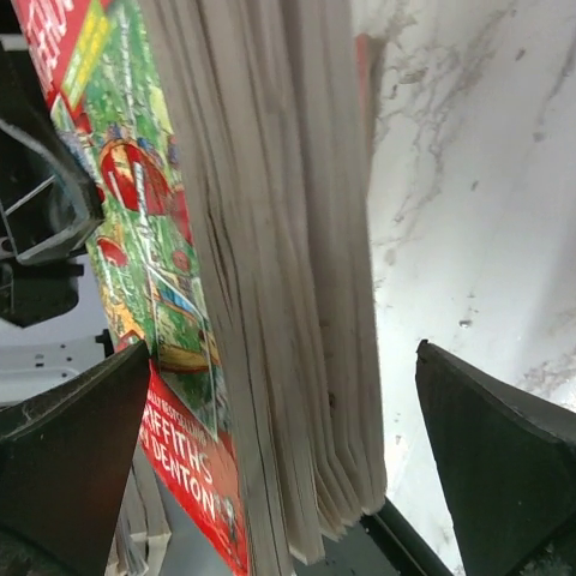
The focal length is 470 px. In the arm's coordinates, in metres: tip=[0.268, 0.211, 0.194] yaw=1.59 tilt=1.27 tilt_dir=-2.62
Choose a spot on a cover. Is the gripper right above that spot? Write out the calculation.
Cover: pixel (89, 48)
Where the gripper would land: (282, 354)
Gap right in the image ≈ 0.008 m, ignoring height (the point only appears left of the landing spot because of the viewpoint)
Gap up in the image ≈ 0.078 m
Image right, in the arm's axes = (cos(yaw), sin(yaw)) = (cos(1.59), sin(1.59)) = (-0.019, 1.000)
Image up, in the arm's axes = (-sin(yaw), cos(yaw)) = (-1.000, -0.019)
Move = gap right * image right + gap up * image up = 0.008 * (-0.019, 1.000) + 0.078 * (-1.000, -0.019) = (-0.078, 0.007) m
Goal = tip + move = (0.268, 0.211) + (-0.078, 0.007) = (0.190, 0.218) m
Length of the move = sqrt((-0.078)^2 + 0.007^2) = 0.078 m
Lined up (within 0.02 m)? 0.078 >= 0.02, so no
